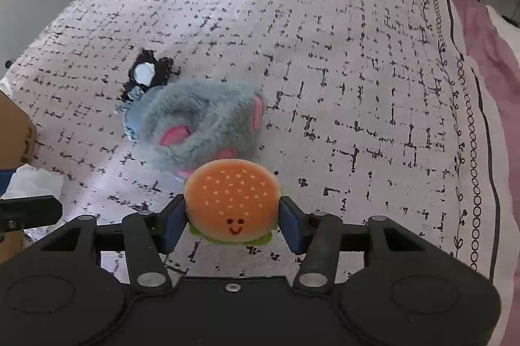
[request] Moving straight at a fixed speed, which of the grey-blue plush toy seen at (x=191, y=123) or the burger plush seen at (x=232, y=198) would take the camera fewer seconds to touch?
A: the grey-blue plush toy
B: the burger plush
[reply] B
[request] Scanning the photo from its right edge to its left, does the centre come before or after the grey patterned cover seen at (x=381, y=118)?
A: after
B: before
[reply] A
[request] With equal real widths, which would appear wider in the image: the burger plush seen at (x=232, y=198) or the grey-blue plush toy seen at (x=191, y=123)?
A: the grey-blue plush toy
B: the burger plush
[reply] B
